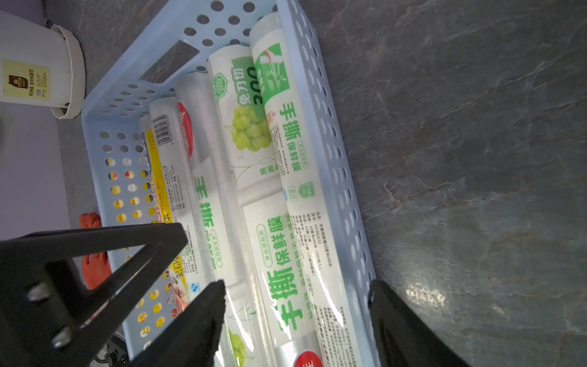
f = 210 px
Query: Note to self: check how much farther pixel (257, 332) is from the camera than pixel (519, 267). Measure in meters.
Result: Approx. 0.045m.
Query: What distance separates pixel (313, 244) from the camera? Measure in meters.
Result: Approx. 0.138m.
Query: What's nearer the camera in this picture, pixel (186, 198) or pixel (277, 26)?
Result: Pixel (277, 26).
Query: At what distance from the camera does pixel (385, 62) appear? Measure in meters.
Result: Approx. 0.153m.
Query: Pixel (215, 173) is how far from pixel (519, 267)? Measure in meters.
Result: Approx. 0.221m.
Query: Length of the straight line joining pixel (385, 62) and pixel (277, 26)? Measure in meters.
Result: Approx. 0.082m.
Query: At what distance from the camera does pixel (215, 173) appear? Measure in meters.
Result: Approx. 0.175m.
